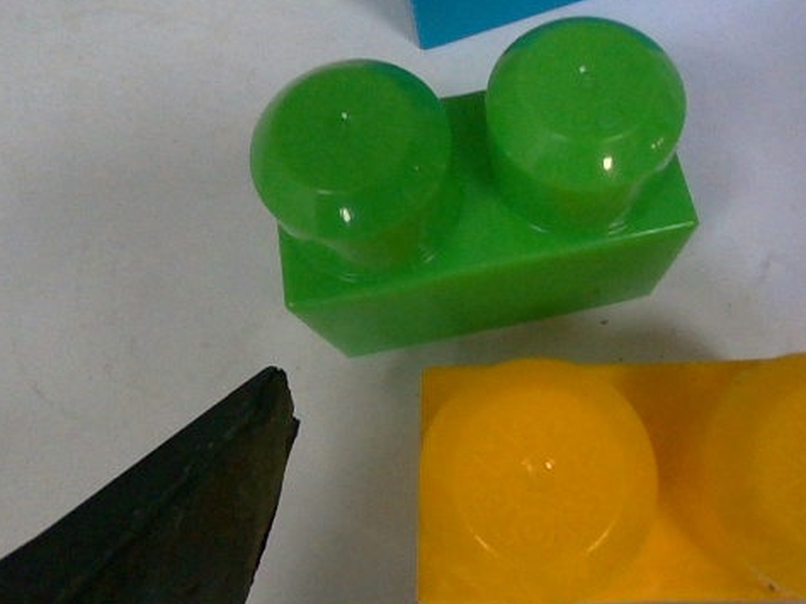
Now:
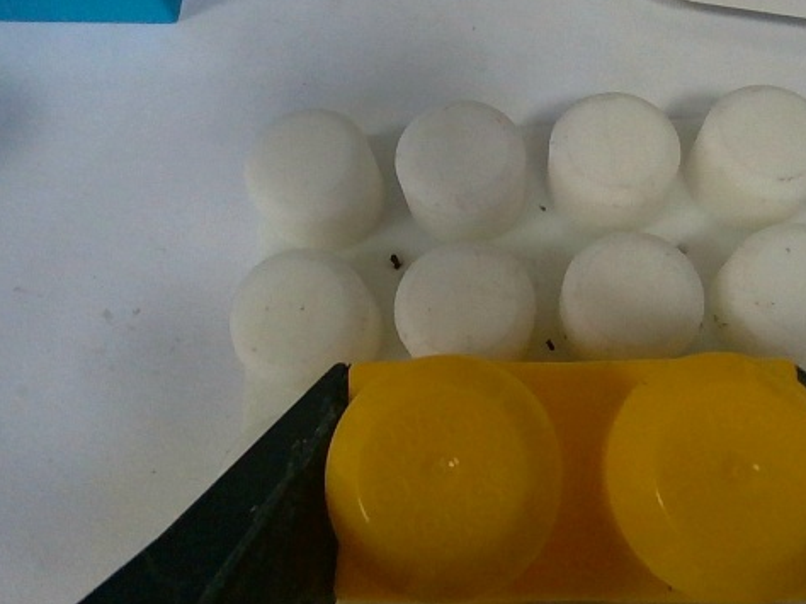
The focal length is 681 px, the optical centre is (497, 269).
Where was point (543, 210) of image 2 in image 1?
out of view
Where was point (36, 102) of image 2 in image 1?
[721, 53]
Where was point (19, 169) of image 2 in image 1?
[765, 120]
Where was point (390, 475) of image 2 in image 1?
moved
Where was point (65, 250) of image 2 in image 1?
out of view
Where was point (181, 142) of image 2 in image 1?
out of view
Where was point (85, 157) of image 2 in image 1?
out of view
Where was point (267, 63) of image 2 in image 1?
out of view
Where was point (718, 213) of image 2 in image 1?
out of view
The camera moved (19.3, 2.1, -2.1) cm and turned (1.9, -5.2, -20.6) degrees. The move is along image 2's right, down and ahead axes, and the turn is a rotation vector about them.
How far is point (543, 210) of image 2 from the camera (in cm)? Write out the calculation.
Match in image 1: out of view, so can't triangulate
Depth ≈ 15.3 cm
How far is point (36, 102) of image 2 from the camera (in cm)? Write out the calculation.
Match in image 1: (721, 53)
Lens distortion: small
With the camera's turn undone = (721, 53) rotated by (-1.9, 5.2, 20.6) degrees = (849, 175)
Disparity in x = 849 - 36 = 813 px
Pixels from centre = 849 - 497 = 352 px
Depth = (focal length × move right - pixels from centre × move ahead) / disparity = (681 × 19.3 - 352 × (-2.1)) / 813 = (13143.3 - (-739.2)) / 813 = 13882.5 / 813 = 17.1 cm
